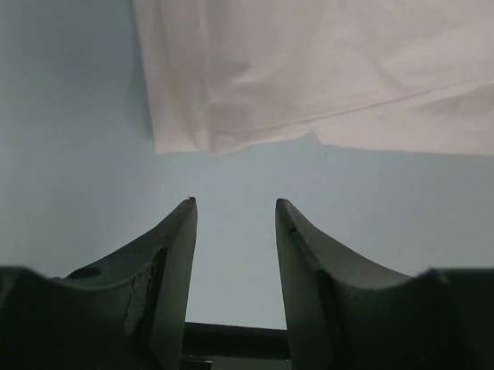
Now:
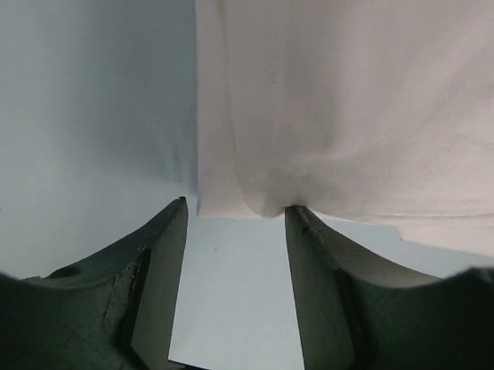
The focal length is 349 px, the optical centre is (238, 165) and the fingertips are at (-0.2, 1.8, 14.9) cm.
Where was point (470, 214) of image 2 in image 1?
[361, 107]
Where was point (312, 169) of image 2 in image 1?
[238, 93]
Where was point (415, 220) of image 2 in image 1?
[324, 119]
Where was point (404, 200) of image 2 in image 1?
[312, 104]
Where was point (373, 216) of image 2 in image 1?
[294, 124]
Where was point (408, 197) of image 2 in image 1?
[315, 101]
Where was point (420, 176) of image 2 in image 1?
[318, 81]
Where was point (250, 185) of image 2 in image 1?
[193, 121]
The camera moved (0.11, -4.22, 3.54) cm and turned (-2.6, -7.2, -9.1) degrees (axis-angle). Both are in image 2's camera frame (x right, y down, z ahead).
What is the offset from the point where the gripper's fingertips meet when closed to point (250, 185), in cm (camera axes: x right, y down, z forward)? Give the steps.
Same point in image 1: (193, 121)
Lens distortion: small
Without the rotation = (193, 121) rotated by (2.6, 7.2, 9.1) degrees = (246, 102)
Disparity in y = 102 - 185 = -83 px
Pixels from centre = 102 - 165 = -63 px
Depth = (focal length * move down - pixels from centre * move ahead) / disparity = (349 * (-4.22) - (-63) * 3.54) / (-83) = (-1472.78 - (-223.02)) / (-83) = -1249.76 / (-83) = 15.1 cm
Right of the camera = (x - centre x) * depth / focal length = (250 - 238) * 15.1 / 349 = 0.5 cm
Down from the camera = (y - centre y) * depth / focal length = (185 - 165) * 15.1 / 349 = 0.9 cm
From the fingertips = (right, down, depth) - fingertips = (0.5, 0.9, 15.1) - (-0.2, 1.8, 14.9) = (0.7, -0.9, 0.2) cm
Between the fingers? maybe
